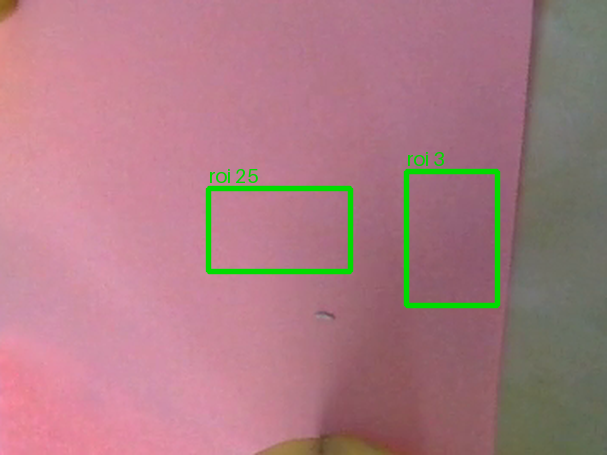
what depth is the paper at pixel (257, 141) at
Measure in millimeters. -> It's 85 mm away.
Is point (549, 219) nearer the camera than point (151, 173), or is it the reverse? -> Pretty sure it's point (549, 219).
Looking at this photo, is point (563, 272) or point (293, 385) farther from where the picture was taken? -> Point (293, 385) is the more distant one.
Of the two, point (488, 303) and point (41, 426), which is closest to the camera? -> Closer: point (488, 303)
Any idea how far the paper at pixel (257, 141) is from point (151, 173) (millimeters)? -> 21 mm or so.
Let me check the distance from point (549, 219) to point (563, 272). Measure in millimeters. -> It's about 6 mm.
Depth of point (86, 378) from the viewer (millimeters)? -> Roughly 124 mm.
